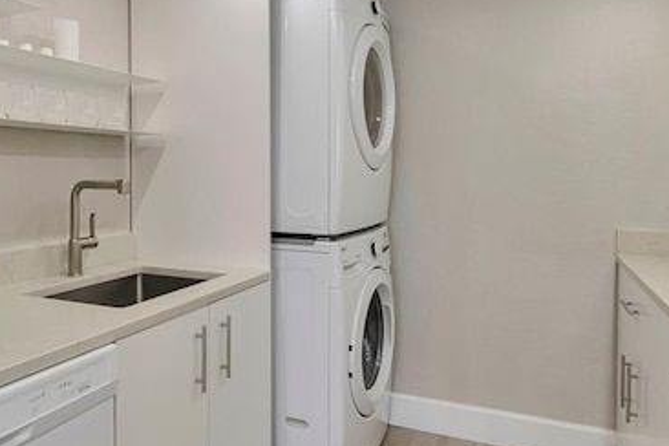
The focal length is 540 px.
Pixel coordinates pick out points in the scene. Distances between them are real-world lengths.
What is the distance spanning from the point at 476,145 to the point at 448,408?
1292 millimetres

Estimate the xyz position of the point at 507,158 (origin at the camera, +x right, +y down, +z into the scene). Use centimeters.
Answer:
(81, -32, 261)

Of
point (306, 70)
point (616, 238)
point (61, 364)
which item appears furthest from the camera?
point (616, 238)

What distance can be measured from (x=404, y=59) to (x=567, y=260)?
123 cm

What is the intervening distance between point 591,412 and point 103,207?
7.55ft

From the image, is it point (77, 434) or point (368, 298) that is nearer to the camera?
point (77, 434)

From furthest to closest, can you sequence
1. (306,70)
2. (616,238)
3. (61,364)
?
(616,238), (306,70), (61,364)

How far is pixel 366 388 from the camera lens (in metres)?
2.41

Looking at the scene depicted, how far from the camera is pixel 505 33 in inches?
101

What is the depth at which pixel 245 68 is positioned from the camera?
200 centimetres

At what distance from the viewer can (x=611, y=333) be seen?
2.54 m

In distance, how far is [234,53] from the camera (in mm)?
2015

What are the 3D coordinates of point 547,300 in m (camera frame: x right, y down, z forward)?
(0.97, 0.35, 2.61)

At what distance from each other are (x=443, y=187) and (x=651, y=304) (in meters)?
1.12

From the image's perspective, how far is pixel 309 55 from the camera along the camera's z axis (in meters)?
2.01

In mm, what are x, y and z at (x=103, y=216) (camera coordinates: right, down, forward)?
(-934, -30, 2141)

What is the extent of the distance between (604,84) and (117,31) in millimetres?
2121

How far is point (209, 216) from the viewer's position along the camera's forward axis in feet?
6.97

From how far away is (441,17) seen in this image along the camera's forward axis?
2646 mm

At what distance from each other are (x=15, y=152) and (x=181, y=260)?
738 millimetres

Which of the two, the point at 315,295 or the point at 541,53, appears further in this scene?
the point at 541,53

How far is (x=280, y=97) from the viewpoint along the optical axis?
81.4 inches

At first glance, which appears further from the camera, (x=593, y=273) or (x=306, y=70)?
(x=593, y=273)
